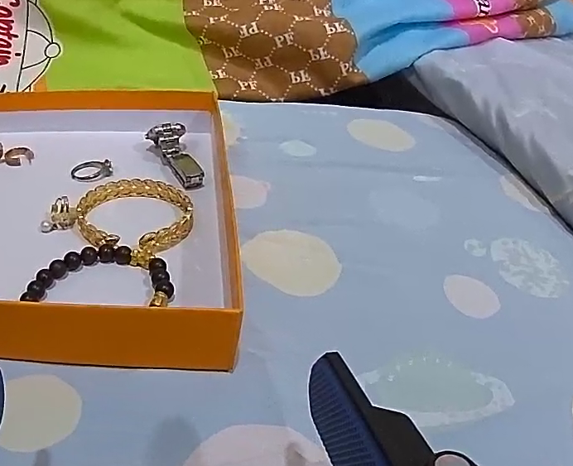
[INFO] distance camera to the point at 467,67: 42.6 cm
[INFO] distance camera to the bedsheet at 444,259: 26.1 cm
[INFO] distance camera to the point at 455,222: 29.1 cm
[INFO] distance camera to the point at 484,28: 50.6 cm
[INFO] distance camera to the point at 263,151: 32.8 cm
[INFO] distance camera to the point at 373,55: 44.7 cm
